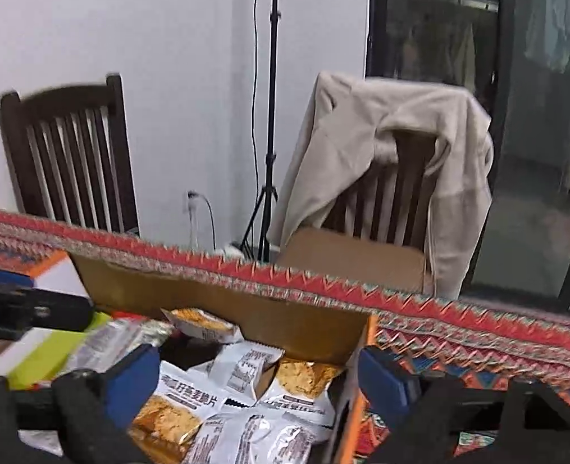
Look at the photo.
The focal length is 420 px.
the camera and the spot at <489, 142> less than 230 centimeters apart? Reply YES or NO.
YES
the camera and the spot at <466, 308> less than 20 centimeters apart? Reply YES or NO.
NO
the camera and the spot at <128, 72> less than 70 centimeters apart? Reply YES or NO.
NO
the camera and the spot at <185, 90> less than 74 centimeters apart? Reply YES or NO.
NO
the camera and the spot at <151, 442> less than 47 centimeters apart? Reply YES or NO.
YES
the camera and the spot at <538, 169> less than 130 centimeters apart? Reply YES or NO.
NO
